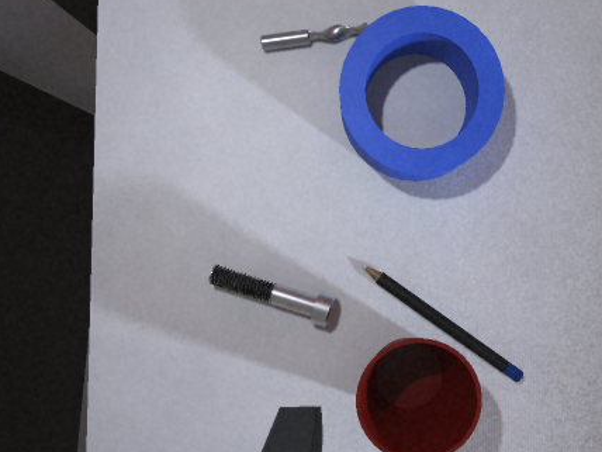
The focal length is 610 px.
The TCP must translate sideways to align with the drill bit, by 66 millimetres left.
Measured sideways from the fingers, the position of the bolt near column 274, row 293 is 91 millimetres left.
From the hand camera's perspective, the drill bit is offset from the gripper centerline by 89 millimetres up.
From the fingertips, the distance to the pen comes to 301 millimetres.
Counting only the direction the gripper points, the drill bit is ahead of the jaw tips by 343 millimetres.
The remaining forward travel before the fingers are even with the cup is 266 millimetres.
